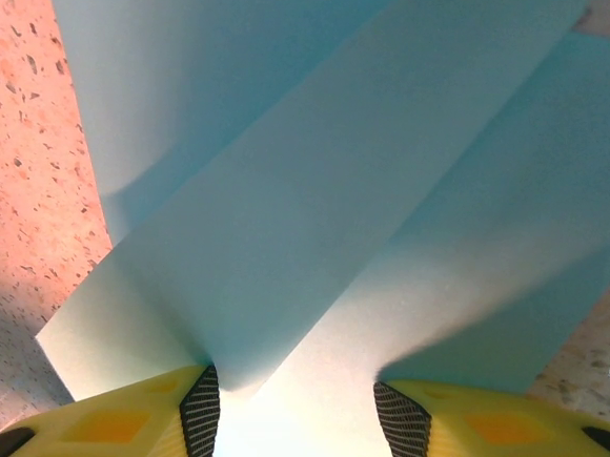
the paper at column 320, row 186 depth from viewpoint: 3 inches
depth at pixel column 219, row 160: 3 inches
deeper object, pixel column 196, row 173 vs pixel column 33, row 187: pixel column 33, row 187
distance between the paper at column 320, row 186 and pixel column 196, row 173: 1 inch
pixel column 143, row 254 depth from viewpoint: 4 inches
camera range to pixel column 101, row 407: 3 inches
pixel column 526, row 387 depth value: 3 inches
